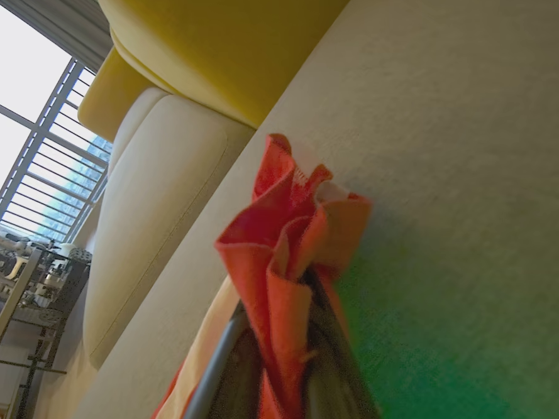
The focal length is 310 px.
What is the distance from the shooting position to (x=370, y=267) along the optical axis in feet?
0.497

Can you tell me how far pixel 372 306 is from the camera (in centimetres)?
14.1

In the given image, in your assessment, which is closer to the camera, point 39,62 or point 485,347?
point 485,347

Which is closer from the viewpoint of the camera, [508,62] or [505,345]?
[505,345]

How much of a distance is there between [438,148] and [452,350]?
9.3 centimetres

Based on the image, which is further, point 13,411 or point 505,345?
point 13,411

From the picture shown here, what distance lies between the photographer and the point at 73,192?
2.835 m

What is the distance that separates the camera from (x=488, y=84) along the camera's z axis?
0.489ft

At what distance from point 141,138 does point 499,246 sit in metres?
1.177

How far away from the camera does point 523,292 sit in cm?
10.3

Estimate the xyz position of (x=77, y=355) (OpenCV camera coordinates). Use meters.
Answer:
(-1.101, 0.797, 1.662)

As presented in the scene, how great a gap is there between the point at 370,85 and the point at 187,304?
0.768ft

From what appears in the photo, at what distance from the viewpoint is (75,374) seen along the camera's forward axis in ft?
5.166

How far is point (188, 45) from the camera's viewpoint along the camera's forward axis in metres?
0.388

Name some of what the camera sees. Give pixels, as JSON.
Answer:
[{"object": "red cloth", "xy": [278, 237]}]

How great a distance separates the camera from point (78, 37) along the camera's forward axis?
231.6 cm

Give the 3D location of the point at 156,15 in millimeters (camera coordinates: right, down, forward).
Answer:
(-144, -228, 359)

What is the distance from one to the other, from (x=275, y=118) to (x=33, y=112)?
3.076m
